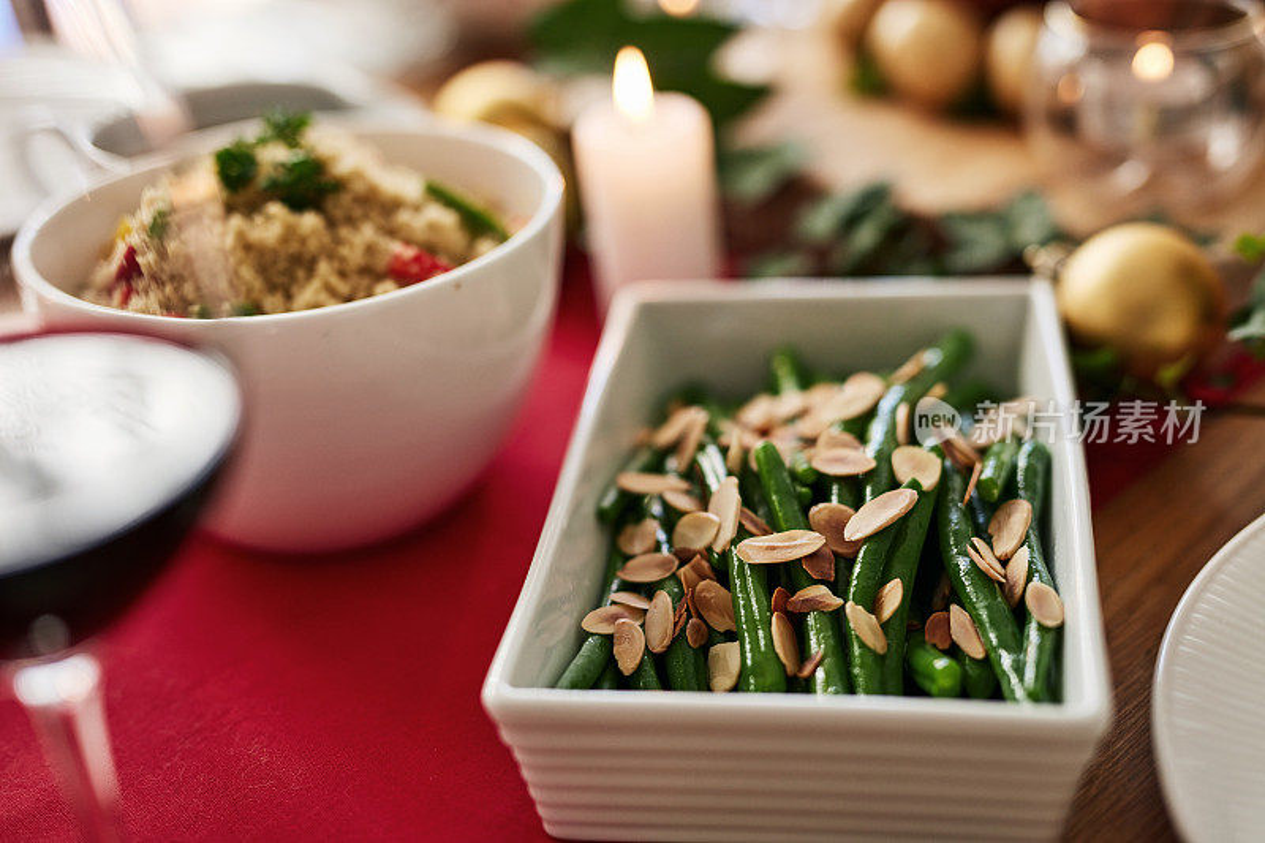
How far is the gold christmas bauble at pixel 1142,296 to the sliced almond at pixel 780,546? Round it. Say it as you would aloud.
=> eighteen centimetres
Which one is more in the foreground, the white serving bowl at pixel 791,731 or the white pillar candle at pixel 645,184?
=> the white serving bowl
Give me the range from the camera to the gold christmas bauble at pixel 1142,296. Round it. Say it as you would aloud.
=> fifty-eight centimetres
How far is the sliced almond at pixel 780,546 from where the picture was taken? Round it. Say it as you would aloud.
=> forty-eight centimetres
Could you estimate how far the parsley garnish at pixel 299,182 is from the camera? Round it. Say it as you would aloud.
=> fifty-three centimetres
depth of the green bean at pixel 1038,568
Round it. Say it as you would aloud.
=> forty-seven centimetres
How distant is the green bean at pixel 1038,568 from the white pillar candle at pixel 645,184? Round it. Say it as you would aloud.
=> twenty-nine centimetres
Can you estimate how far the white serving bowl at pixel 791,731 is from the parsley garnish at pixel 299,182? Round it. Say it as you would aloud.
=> twenty-four centimetres
